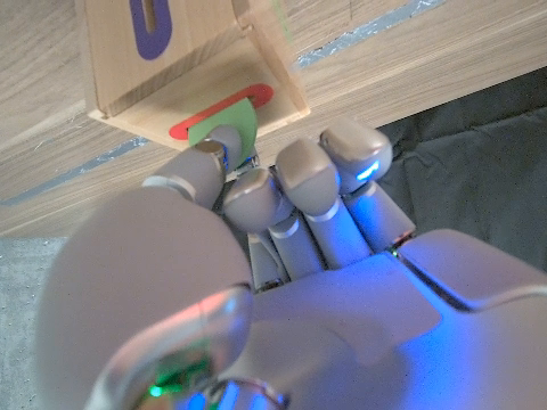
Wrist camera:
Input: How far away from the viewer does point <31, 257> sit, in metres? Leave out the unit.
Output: 0.613
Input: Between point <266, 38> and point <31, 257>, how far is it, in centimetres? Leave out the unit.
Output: 78.7
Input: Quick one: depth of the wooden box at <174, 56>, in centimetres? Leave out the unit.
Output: 10.9
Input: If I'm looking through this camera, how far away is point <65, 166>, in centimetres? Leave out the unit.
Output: 33.1
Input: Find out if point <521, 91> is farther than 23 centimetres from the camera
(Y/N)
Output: Y
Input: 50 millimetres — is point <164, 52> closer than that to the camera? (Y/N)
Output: N
